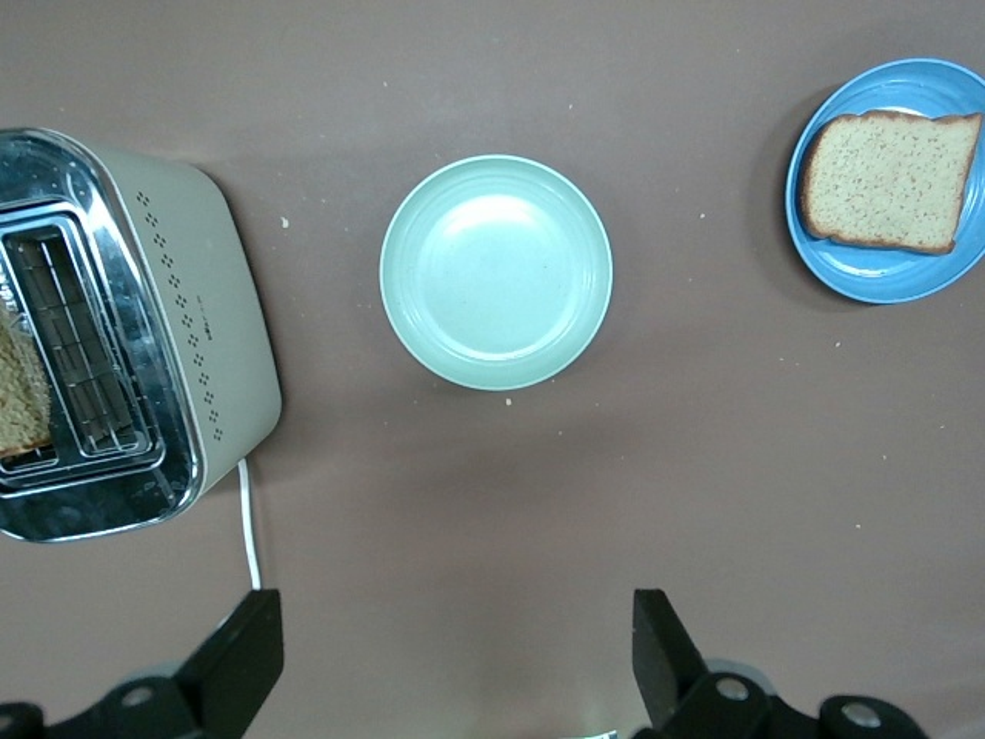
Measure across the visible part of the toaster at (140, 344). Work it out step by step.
Real span ≈ 24.5 cm
Endpoints: (140, 154), (140, 525)
Apparent span = 525 - 154 = 371 px
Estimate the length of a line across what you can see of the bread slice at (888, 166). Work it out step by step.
Real span ≈ 10.9 cm
Endpoints: (880, 246), (895, 111)
Apparent span = √((895 - 880)² + (246 - 111)²) = 136 px
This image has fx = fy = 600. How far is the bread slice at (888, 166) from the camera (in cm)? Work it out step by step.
Distance = focal length × real span / apparent span = 600 × 10.9 / 136 = 48.1 cm
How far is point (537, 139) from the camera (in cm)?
50.6
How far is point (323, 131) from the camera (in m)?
0.500
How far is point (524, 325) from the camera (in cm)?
53.5
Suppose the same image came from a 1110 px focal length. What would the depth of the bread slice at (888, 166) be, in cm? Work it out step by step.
Distance = focal length × real span / apparent span = 1110 × 10.9 / 136 = 89.0 cm
